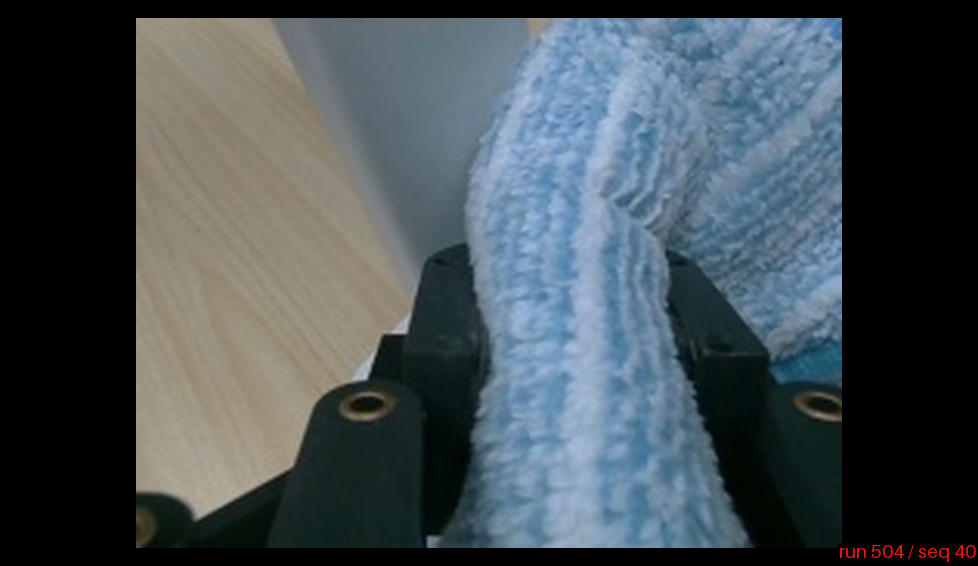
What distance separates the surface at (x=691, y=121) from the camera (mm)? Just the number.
97
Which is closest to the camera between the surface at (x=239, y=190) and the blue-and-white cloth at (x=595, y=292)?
blue-and-white cloth at (x=595, y=292)
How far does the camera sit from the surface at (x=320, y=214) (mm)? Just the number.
214
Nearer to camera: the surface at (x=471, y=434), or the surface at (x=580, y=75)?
surface at (x=471, y=434)
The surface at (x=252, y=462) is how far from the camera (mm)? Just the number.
168
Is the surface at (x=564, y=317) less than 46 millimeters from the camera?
no
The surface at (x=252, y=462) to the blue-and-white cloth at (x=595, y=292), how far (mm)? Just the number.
122
